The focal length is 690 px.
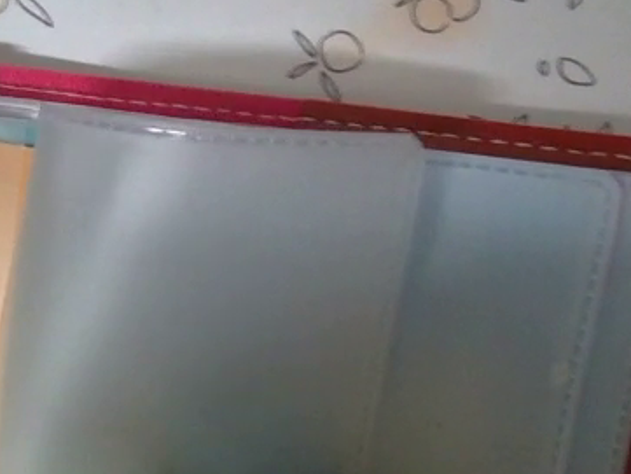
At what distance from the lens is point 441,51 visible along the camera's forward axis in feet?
0.309

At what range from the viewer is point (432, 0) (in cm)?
9.4

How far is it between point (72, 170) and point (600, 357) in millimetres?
71

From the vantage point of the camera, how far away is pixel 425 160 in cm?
8.6

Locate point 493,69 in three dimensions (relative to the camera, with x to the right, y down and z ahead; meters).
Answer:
(0.023, -0.022, 0.094)

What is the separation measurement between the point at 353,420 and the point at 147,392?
0.027 meters

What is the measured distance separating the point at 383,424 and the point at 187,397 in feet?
0.083

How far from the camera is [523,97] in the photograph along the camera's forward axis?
0.095 metres

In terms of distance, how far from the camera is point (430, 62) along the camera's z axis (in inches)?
3.71

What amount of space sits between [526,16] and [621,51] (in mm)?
13

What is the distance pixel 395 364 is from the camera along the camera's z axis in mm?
88

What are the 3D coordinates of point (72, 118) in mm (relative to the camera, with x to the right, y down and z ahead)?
(-31, -15, 84)

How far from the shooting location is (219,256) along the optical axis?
83 millimetres

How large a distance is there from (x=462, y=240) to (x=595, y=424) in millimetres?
30

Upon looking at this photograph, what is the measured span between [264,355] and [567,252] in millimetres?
40

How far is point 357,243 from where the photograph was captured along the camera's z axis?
0.276 ft

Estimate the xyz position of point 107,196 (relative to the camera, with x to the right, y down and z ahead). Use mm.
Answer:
(-26, -5, 83)

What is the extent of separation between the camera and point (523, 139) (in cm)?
9.3
